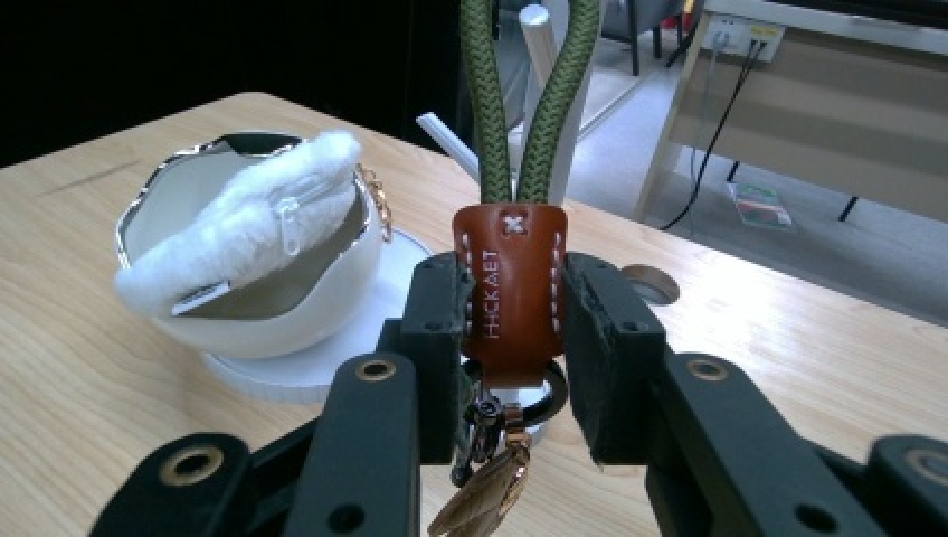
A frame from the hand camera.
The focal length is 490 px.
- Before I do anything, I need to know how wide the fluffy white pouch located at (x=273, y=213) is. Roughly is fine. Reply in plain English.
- The span of the fluffy white pouch located at (x=273, y=213) from edge to edge is 0.04 meters.
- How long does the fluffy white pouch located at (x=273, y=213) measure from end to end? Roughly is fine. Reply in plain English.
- Measured end to end, the fluffy white pouch located at (x=273, y=213) is approximately 0.12 meters.
